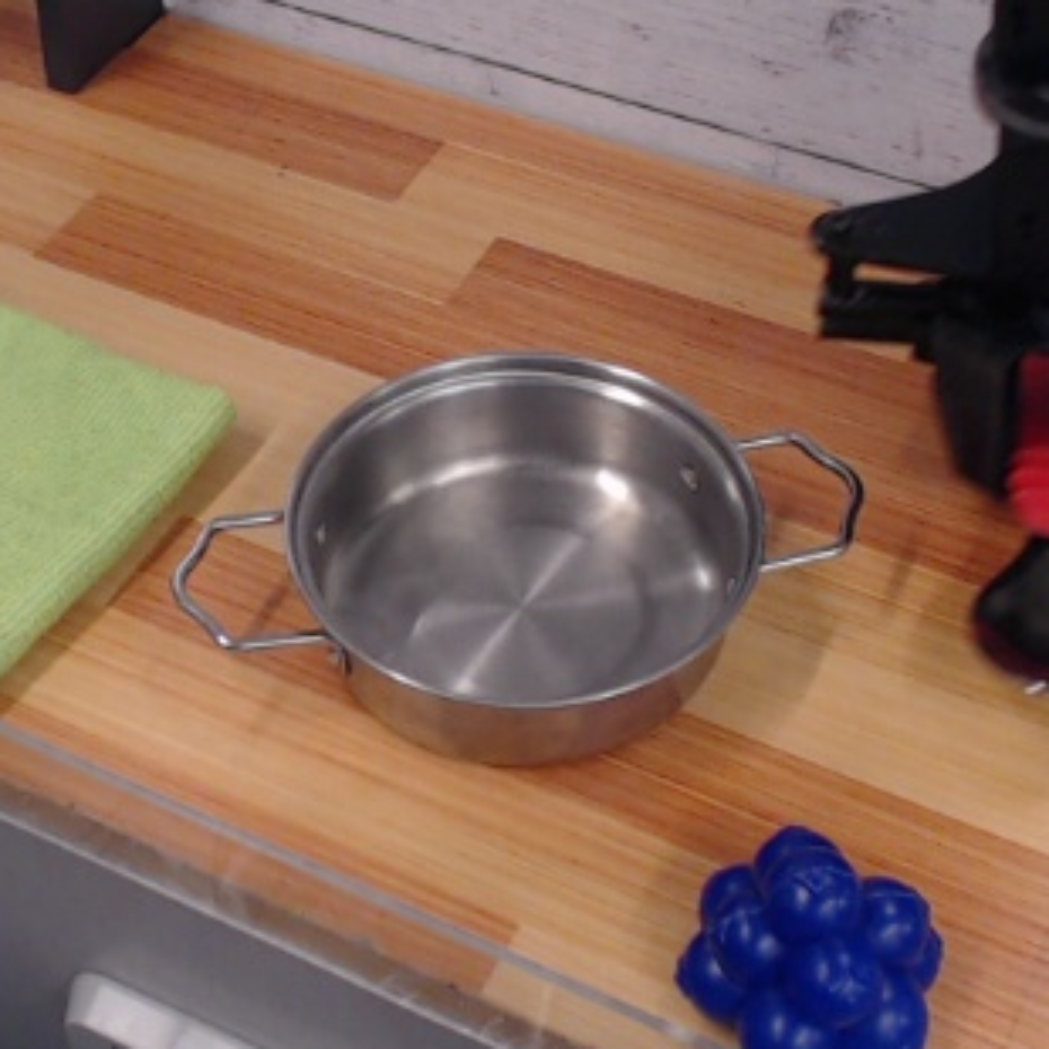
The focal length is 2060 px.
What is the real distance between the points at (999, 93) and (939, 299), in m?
0.059
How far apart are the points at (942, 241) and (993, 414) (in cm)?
4.1
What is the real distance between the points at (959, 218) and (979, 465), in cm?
5.9
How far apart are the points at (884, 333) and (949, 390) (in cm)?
1.9
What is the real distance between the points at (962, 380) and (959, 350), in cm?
0.9
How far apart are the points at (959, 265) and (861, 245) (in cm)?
2.1
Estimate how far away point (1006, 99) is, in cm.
38.1
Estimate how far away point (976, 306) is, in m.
0.428
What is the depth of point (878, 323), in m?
0.441
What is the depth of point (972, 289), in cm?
42.7
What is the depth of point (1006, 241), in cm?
40.6
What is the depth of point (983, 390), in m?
0.434
